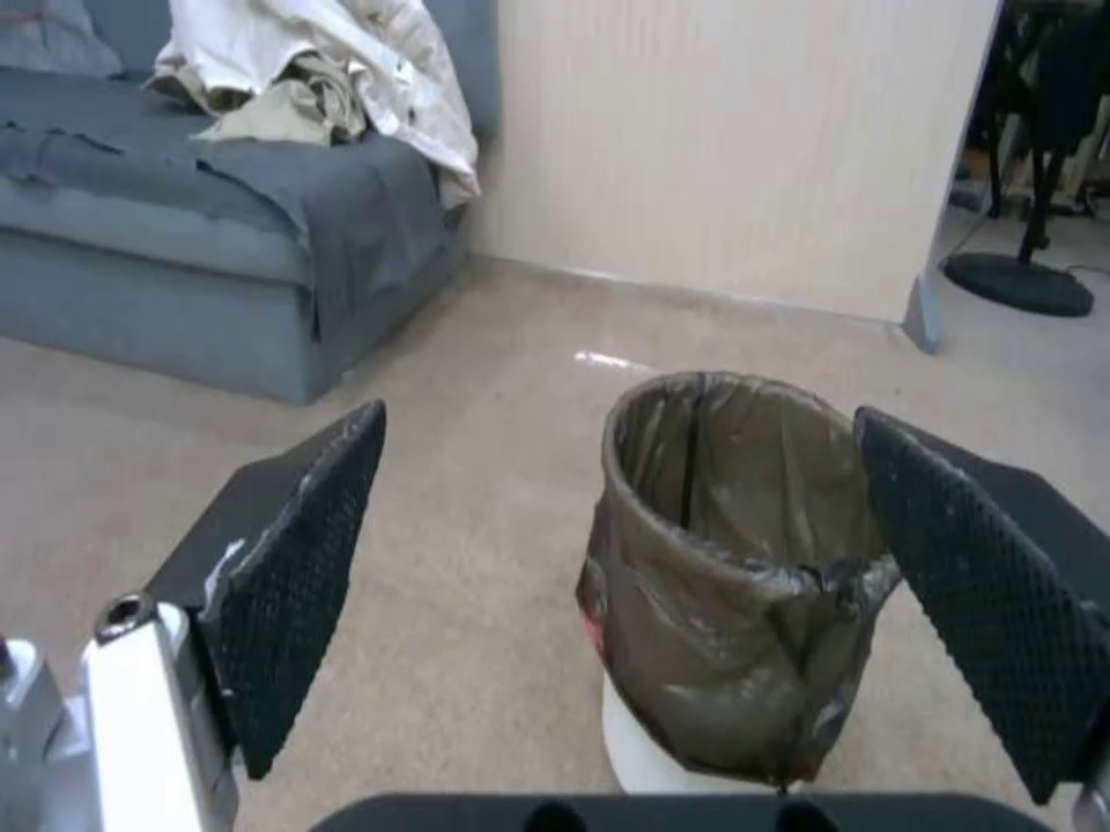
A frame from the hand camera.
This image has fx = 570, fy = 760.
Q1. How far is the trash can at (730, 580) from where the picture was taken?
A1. Roughly 14.0 in.

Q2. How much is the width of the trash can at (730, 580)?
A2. I'd estimate 9.3 in.

